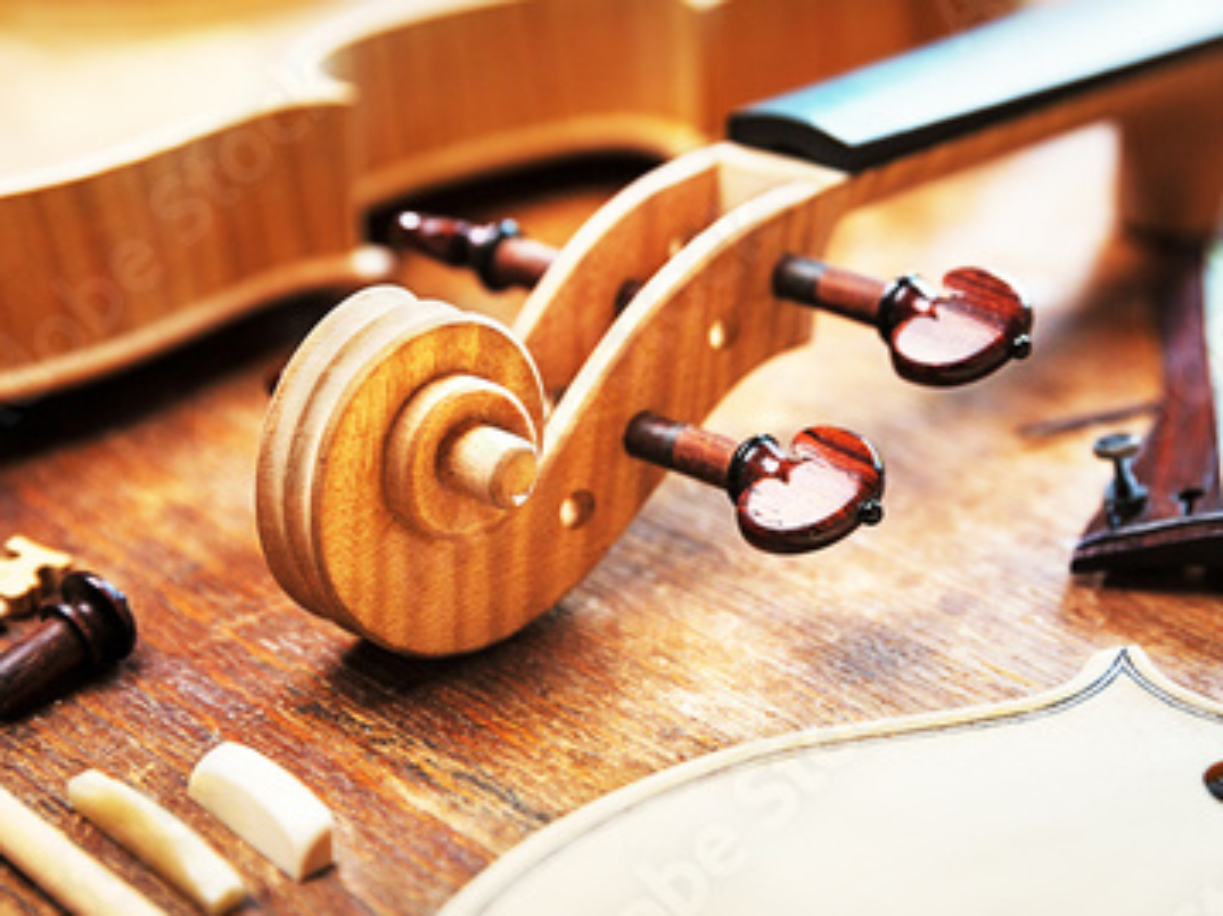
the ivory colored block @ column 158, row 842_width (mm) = 8
